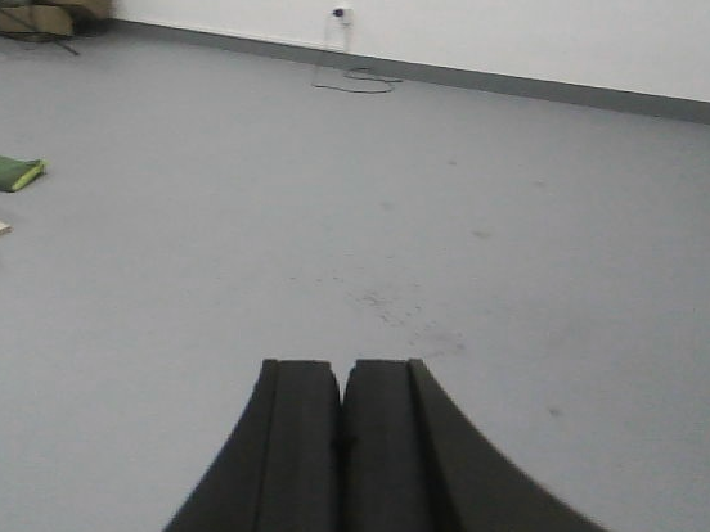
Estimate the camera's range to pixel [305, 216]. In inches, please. Close to 82.7 inches.
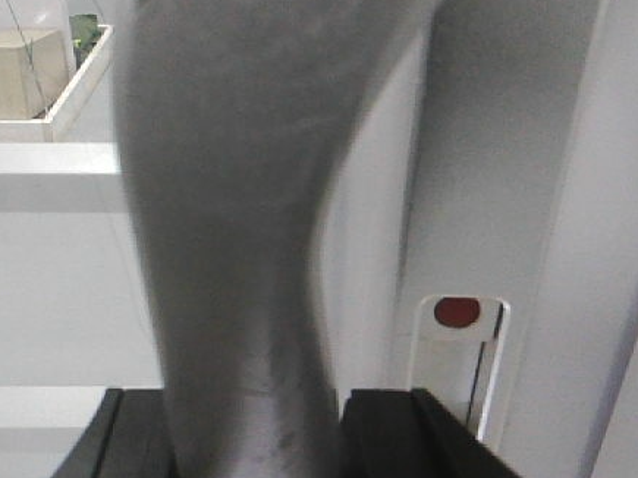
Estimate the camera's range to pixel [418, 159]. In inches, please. Close to 7.1 inches.
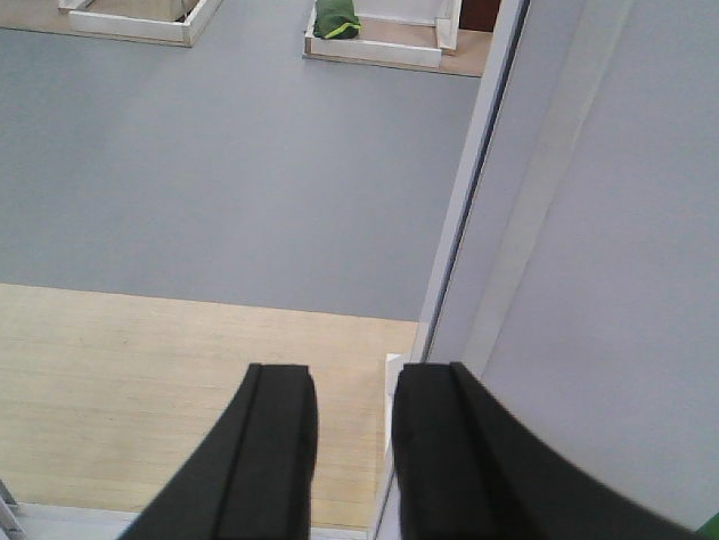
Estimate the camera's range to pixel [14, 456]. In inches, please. Close to 42.7 inches.
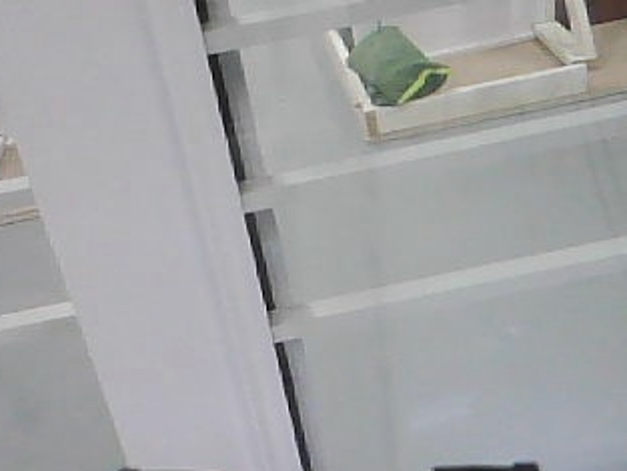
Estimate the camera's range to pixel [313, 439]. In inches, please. Close to 18.7 inches.
